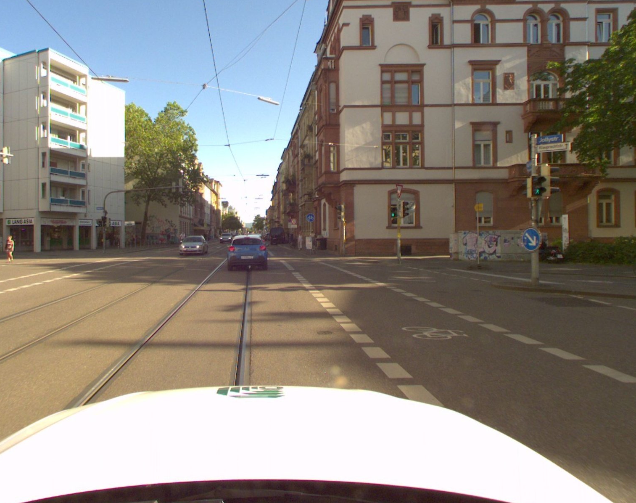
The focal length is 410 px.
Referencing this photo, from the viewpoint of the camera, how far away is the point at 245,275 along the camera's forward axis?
14832 mm

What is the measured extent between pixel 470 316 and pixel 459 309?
75 cm

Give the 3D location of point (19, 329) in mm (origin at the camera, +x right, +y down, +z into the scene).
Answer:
(-4837, 1263, 5904)

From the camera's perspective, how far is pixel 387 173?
90.3 feet

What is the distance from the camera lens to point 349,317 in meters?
7.46

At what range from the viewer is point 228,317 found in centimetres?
738

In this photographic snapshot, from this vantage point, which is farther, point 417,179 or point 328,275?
point 417,179

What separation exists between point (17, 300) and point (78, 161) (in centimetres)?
3475

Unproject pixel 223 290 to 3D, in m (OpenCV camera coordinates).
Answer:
(-2.61, 1.05, 10.78)

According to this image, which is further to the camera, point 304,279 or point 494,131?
point 494,131

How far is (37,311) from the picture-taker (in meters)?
7.43

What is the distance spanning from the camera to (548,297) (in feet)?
34.9

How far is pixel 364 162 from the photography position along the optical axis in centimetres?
2724

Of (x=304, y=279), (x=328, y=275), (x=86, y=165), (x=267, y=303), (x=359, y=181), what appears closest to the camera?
(x=267, y=303)

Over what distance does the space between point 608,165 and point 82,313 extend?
107 feet

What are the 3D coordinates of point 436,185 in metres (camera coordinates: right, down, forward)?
(7.30, -4.25, 28.04)

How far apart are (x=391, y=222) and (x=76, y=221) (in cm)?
3046

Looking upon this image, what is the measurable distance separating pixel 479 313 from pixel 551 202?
24229 mm

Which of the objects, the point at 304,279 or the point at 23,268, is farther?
the point at 23,268

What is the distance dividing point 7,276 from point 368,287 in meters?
13.8

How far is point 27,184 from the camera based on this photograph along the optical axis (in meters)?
32.9

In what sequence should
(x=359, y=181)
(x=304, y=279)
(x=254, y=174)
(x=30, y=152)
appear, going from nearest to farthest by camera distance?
(x=304, y=279) → (x=359, y=181) → (x=30, y=152) → (x=254, y=174)

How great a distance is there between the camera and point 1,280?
41.5 feet
